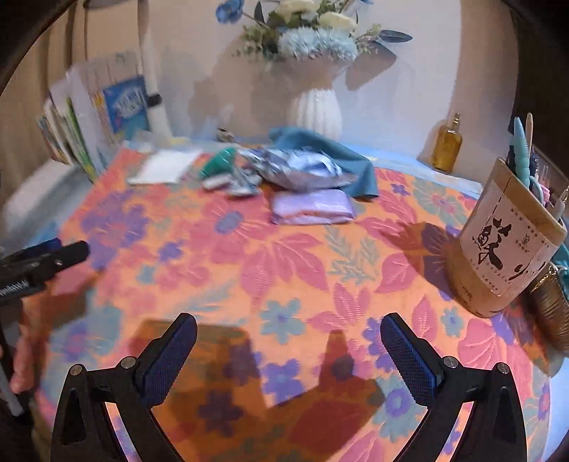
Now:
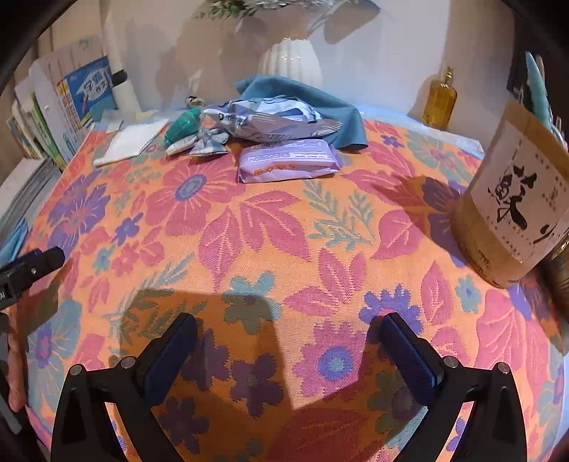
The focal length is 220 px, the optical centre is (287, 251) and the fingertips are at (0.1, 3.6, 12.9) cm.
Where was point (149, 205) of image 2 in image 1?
[191, 233]
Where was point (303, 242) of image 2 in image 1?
[322, 277]
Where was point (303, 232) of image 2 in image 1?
[323, 269]
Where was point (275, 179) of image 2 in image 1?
[302, 223]
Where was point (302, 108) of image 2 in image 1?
[326, 162]
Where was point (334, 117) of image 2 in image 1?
[352, 171]
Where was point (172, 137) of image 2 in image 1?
[209, 172]
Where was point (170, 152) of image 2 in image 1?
[208, 186]
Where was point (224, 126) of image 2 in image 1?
[257, 169]
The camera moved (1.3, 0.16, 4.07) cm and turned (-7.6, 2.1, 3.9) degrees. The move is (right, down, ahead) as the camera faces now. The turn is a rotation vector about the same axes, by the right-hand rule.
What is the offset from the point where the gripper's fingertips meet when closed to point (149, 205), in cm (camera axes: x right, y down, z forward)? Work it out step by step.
Same point in image 1: (191, 233)
Lens distortion: too large to triangulate
Estimated depth ≈ 16.6 cm
Right of the camera ≈ -12.3 cm
Down from the camera ≈ -4.1 cm
Offset = (right, down, depth) − fingertips = (-12.3, -4.1, 16.6) − (0.1, 3.6, 12.9) = (-12.4, -7.7, 3.7) cm
Between the fingers? no
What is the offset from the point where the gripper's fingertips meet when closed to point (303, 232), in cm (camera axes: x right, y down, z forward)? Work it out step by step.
Same point in image 1: (323, 269)
Lens distortion: small
With the camera's turn undone = (323, 269) rotated by (7.6, -2.1, -3.9) degrees = (315, 238)
Parallax in x = 315 − 303 = 12 px
Pixels from centre = 315 − 287 = 28 px
Depth = (focal length × move right − pixels from centre × move ahead) / parallax = (220 × 1.3 − 28 × 4.07) / 12 = (286 − 113.96) / 12 = 172.04 / 12 = 14.3 cm
Right of the camera = (x − centre x) × depth / focal length = (303 − 287) × 14.3 / 220 = 1.0 cm
Down from the camera = (y − centre y) × depth / focal length = (232 − 251) × 14.3 / 220 = -1.2 cm
Offset = (right, down, depth) − fingertips = (1.0, -1.2, 14.3) − (0.1, 3.6, 12.9) = (0.9, -4.8, 1.4) cm
Between the fingers? no
